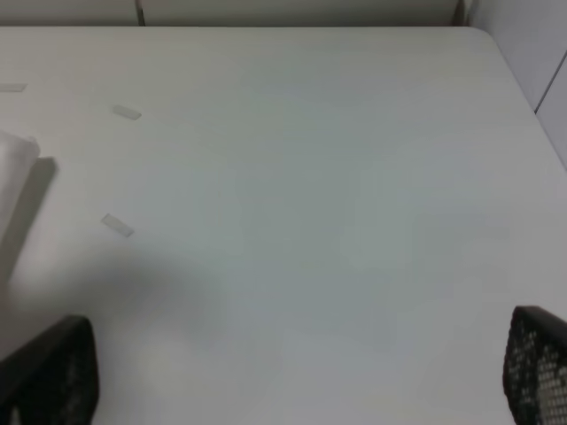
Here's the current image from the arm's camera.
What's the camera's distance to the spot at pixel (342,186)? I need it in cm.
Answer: 48.8
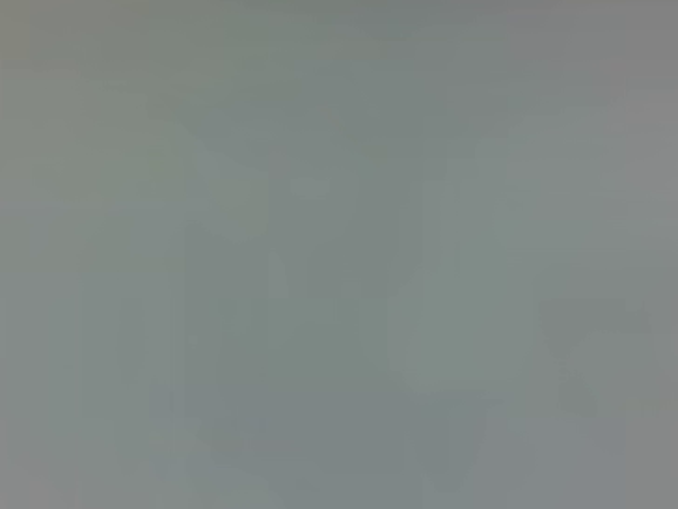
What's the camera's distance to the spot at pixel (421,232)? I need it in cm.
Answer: 48.9
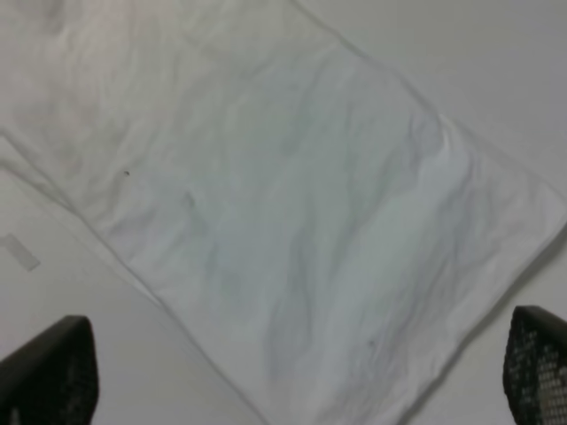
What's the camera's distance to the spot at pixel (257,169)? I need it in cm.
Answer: 36.3
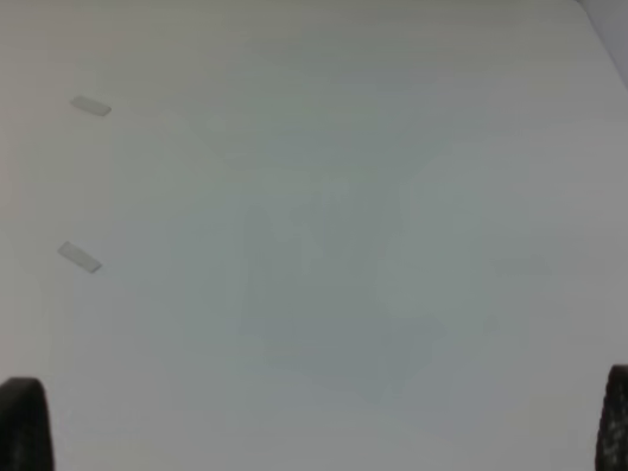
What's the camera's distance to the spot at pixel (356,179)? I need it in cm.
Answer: 50.5
